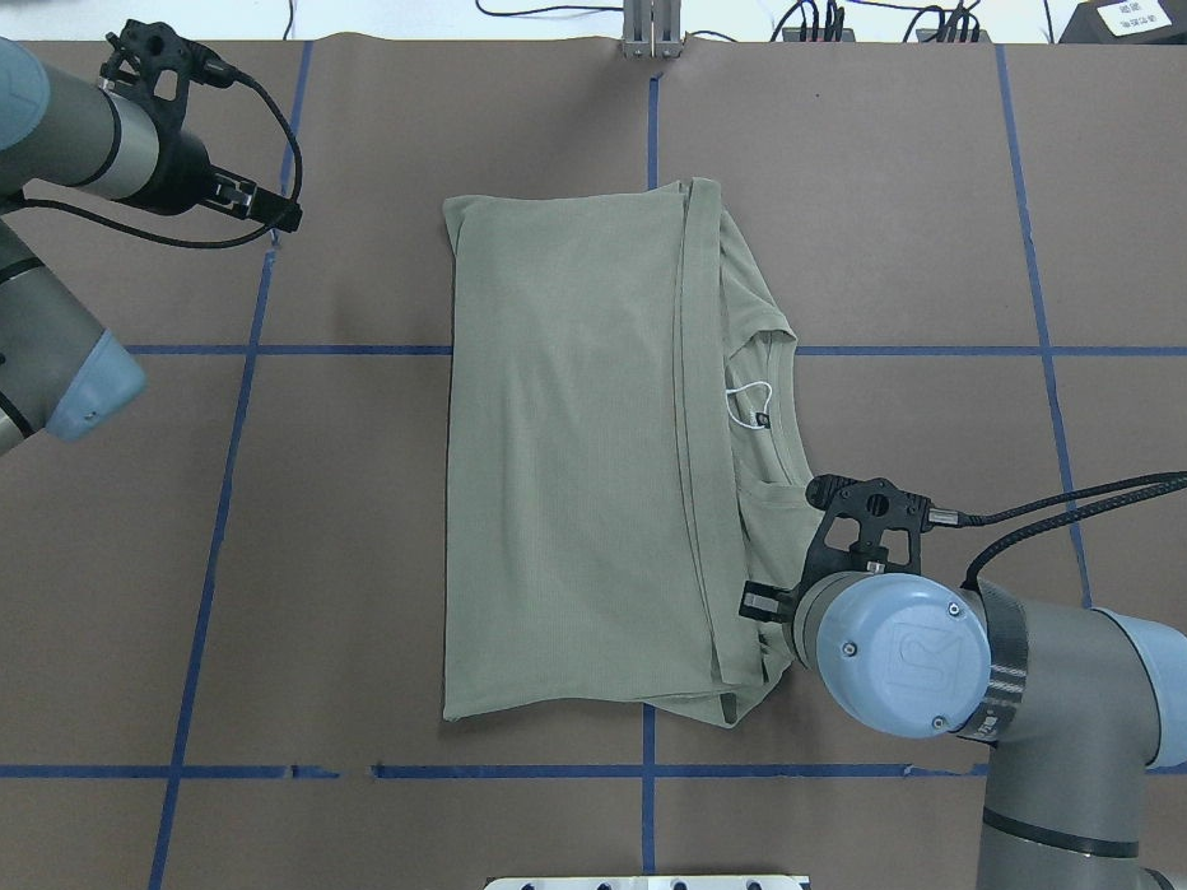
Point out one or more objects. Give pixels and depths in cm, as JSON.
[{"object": "aluminium clamp post", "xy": [651, 27], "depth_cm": 99.0}]
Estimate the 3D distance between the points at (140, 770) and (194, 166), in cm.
50.2
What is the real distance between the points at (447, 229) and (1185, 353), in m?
0.769
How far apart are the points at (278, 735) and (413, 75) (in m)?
0.725
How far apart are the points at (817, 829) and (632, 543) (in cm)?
29.0
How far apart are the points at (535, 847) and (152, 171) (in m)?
0.603
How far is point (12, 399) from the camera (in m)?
0.584
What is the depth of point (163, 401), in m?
0.873
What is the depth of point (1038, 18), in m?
1.202
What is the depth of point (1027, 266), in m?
0.938
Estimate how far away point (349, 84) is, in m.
1.007
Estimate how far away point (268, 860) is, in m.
0.731
